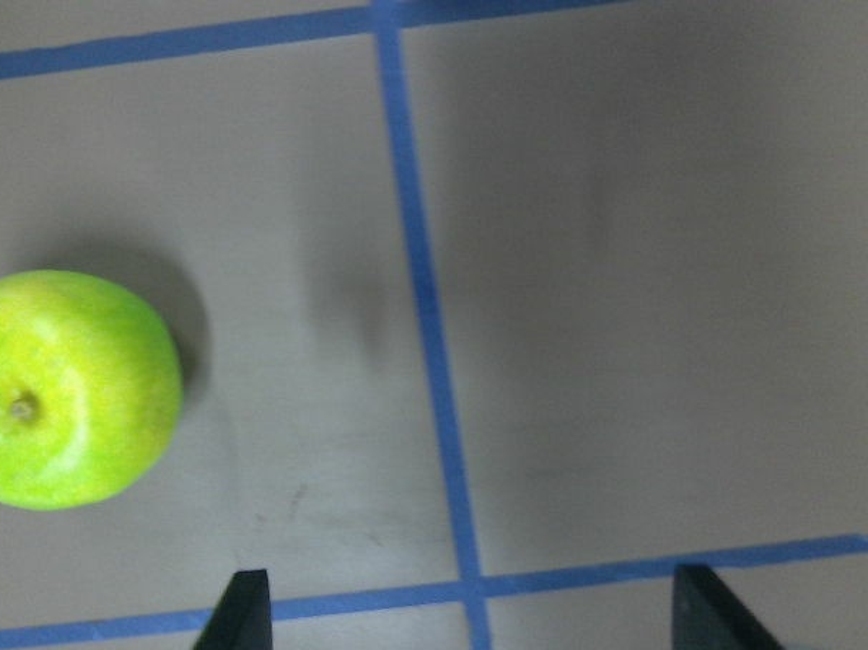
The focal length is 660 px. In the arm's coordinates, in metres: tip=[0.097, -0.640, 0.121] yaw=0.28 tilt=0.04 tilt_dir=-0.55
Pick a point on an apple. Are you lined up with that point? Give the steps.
Apple: at (67, 367)
Where the gripper would land: (439, 438)
Offset right in the image ≈ -0.123 m
Offset up in the image ≈ 0.045 m
Image right, in the arm's axes = (cos(yaw), sin(yaw)) = (cos(0.28), sin(0.28)) = (0.961, 0.276)
Image up, in the arm's axes = (-sin(yaw), cos(yaw)) = (-0.276, 0.961)
Move = offset right · image right + offset up · image up = -0.123 · (0.961, 0.276) + 0.045 · (-0.276, 0.961) = (-0.131, 0.009) m
New position = tip + move = (0.097, -0.640) + (-0.131, 0.009) = (-0.034, -0.631) m
Distance to move = √((-0.131)² + 0.009²) = 0.131 m
Lined up (within 0.02 m)? 0.131 ≥ 0.02, so no
